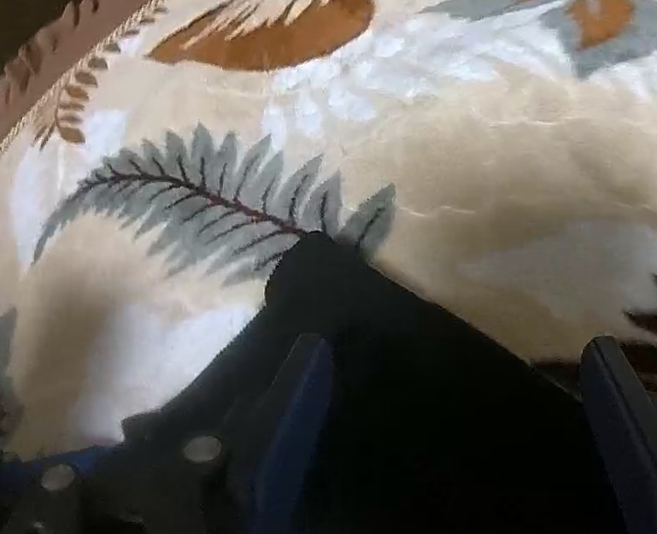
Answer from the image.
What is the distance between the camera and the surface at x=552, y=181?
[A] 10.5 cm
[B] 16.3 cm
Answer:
B
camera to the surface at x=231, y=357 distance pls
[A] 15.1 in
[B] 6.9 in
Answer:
B
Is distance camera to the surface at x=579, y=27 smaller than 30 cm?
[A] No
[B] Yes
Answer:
B
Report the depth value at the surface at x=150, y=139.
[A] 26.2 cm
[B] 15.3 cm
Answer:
A
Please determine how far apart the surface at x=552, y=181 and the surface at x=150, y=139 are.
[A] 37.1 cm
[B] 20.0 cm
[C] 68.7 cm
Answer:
B
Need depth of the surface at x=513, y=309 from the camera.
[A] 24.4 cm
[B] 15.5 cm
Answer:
B
